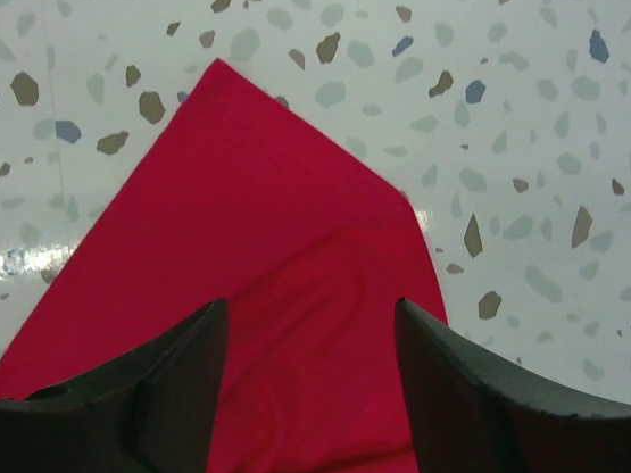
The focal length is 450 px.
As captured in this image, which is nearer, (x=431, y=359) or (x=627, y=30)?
(x=431, y=359)

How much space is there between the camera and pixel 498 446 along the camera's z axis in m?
0.06

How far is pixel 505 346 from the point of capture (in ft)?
0.94

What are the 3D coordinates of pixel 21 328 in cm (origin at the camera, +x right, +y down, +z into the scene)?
(-17.0, 5.3, 25.4)

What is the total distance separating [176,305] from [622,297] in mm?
287

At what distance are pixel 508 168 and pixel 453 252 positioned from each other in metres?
0.07

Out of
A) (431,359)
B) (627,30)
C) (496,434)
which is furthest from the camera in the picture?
(627,30)

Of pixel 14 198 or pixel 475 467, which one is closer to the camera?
pixel 475 467

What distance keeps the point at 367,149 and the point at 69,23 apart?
18.7 centimetres

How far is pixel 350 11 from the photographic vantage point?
276 millimetres

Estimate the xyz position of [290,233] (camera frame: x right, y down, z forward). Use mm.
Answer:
(-14, -1, 260)

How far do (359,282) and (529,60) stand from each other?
17.9 centimetres

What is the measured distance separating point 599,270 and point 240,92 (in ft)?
0.84

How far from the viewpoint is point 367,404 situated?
0.27 meters

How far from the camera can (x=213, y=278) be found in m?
0.26

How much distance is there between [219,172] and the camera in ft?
0.86

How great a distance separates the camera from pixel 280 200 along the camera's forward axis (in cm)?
26.5

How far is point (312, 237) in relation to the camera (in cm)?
26.0

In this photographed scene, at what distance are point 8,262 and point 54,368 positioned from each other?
6.7 centimetres

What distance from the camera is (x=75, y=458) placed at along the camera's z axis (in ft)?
0.18

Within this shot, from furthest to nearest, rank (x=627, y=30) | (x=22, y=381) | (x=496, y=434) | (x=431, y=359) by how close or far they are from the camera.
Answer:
(x=627, y=30) → (x=22, y=381) → (x=431, y=359) → (x=496, y=434)

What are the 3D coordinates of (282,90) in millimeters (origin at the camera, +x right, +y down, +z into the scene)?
(-20, -87, 271)

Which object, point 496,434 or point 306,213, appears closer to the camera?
point 496,434
